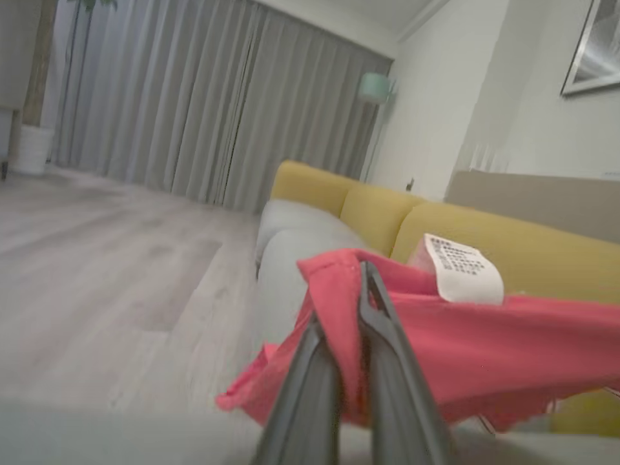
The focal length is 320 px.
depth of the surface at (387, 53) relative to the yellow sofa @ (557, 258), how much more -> approximately 2.66 m
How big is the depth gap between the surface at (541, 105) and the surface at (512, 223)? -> approximately 0.62 m
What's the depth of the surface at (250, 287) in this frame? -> approximately 1.60 m
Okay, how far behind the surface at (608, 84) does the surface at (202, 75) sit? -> approximately 2.03 m
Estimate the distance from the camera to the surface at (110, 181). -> approximately 3.14 m
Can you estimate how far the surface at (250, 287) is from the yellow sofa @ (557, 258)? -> approximately 1.29 m
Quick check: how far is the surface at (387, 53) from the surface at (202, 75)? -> approximately 1.90 m
